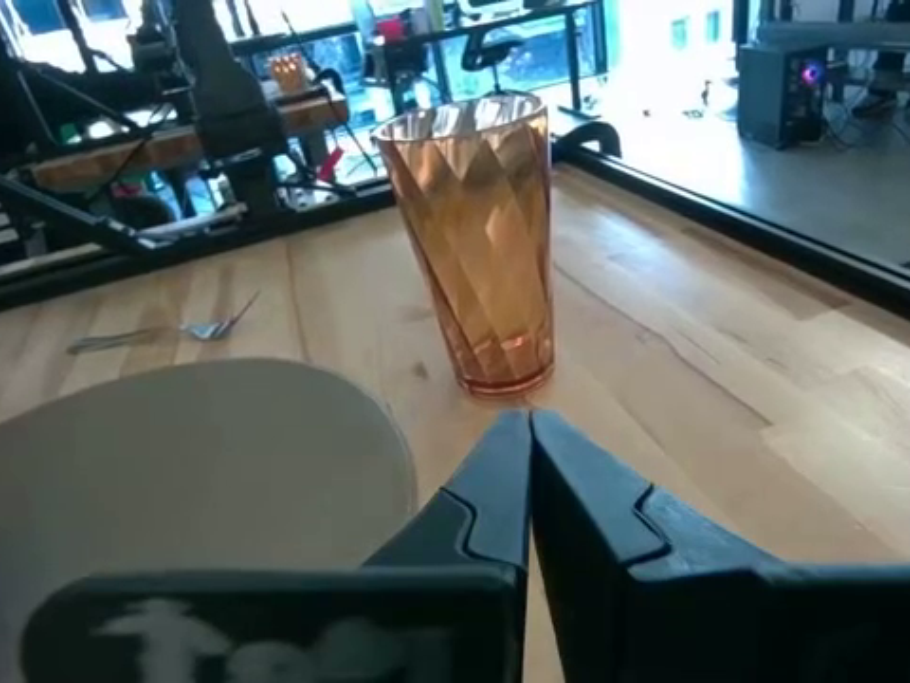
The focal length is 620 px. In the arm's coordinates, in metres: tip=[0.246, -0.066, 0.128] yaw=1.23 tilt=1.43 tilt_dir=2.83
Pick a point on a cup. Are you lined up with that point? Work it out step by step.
Cup: at (474, 236)
Where the gripper would land, going straight down: below the picture
Offset right in the picture ≈ -0.022 m
Offset up in the picture ≈ 0.213 m
Picture right, in the arm's axes = (cos(yaw), sin(yaw)) = (cos(1.23), sin(1.23)) = (0.334, 0.942)
Picture up, in the arm's axes = (-sin(yaw), cos(yaw)) = (-0.942, 0.334)
Move = offset right × picture right + offset up × picture up = -0.022 × (0.334, 0.942) + 0.213 × (-0.942, 0.334) = (-0.208, 0.050) m
New position = tip + move = (0.246, -0.066) + (-0.208, 0.050) = (0.038, -0.016) m
Length of the move = √((-0.208)² + 0.050²) = 0.214 m
Lined up (within 0.02 m)? 0.214 ≥ 0.02, so no
